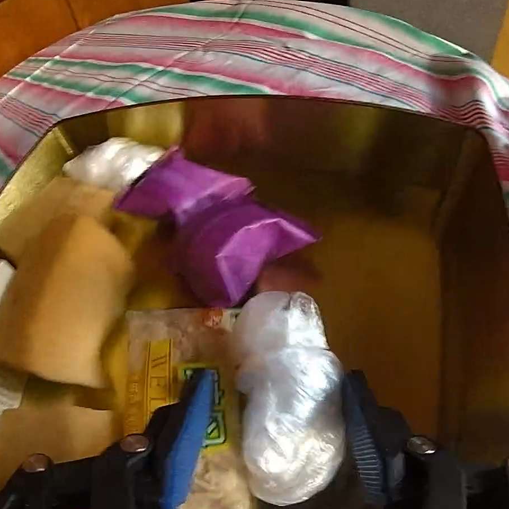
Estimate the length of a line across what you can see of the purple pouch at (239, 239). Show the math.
True size ≈ 5.0 cm
Edges: (187, 281), (277, 210)
Apparent size = √((277 - 187)² + (281 - 210)²) = 115 px
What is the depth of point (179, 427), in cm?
8.5
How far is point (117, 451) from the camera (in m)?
0.07
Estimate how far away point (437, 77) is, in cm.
24.3
